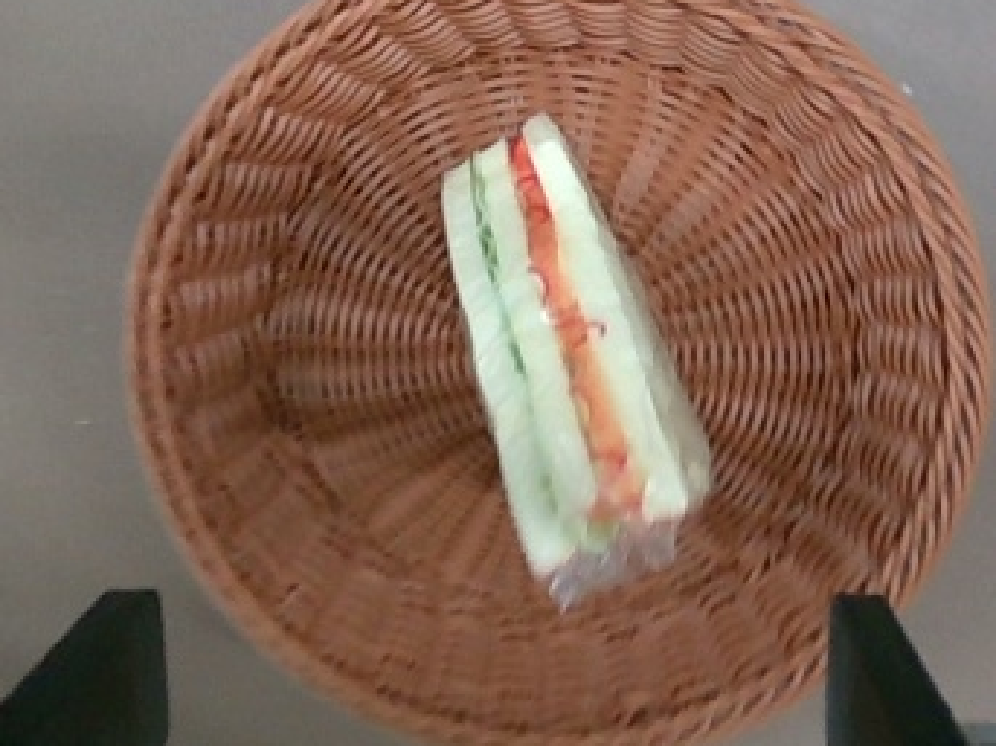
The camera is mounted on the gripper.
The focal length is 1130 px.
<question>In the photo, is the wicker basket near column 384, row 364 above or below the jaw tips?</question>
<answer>above</answer>
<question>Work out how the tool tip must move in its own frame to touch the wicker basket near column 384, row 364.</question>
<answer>0.063 metres to the left, then 0.034 metres down, then 0.260 metres forward</answer>
